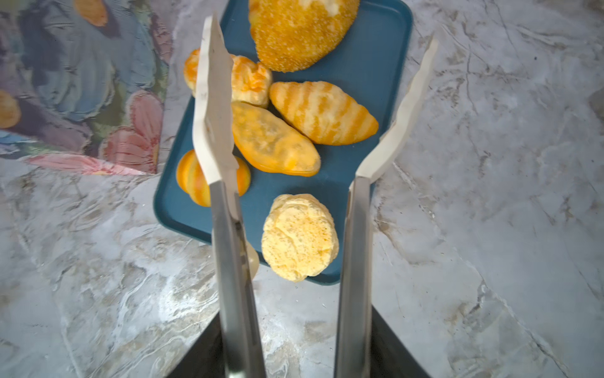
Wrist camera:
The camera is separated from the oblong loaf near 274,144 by 24.6 cm.
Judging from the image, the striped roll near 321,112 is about 11.9 cm long.
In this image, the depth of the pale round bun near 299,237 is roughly 21.8 cm.
